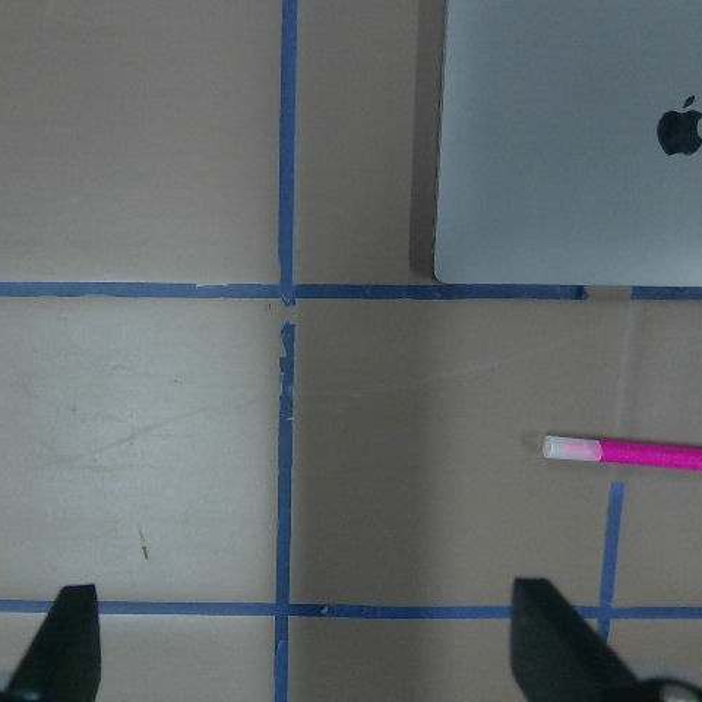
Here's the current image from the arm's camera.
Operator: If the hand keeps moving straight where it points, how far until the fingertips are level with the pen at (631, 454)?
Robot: approximately 0.307 metres
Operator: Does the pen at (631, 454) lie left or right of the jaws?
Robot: right
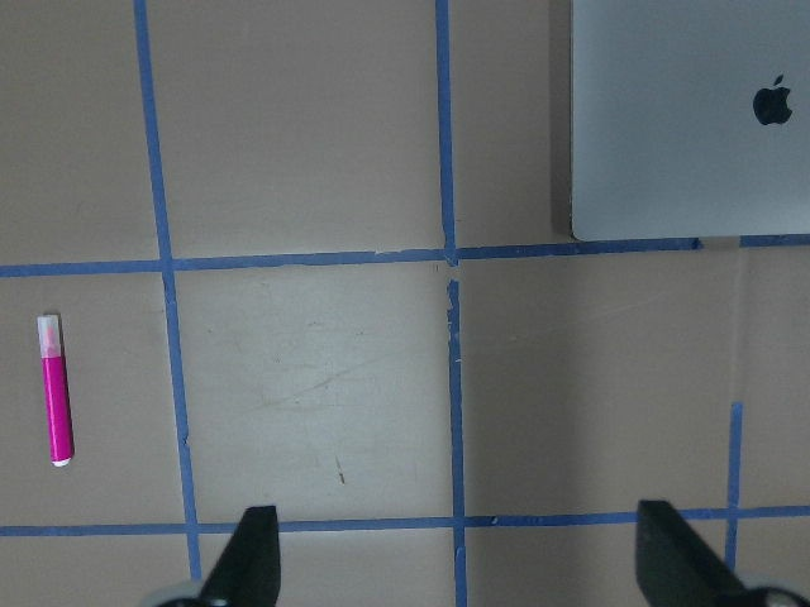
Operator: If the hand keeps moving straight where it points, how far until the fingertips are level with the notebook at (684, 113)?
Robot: approximately 0.312 metres
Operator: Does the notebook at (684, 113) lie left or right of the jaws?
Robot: right
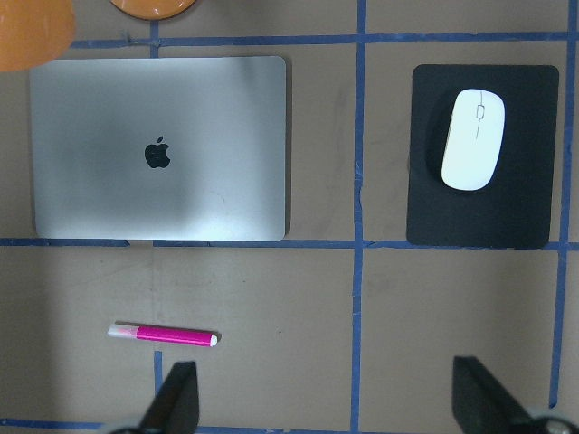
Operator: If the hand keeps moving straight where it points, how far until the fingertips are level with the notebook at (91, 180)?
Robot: approximately 0.351 metres
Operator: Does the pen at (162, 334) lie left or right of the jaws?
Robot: left
